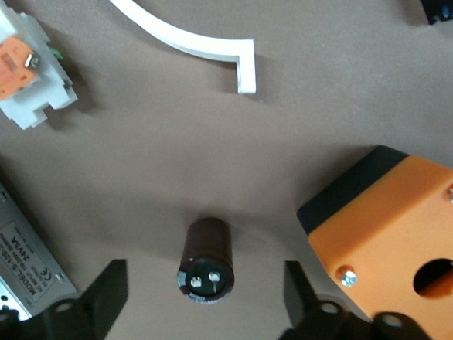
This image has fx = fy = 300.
The capacitor near (205, 275) — depth? Answer in centimeters. Tell me briefly.
Answer: Somewhere near 15.3 cm.
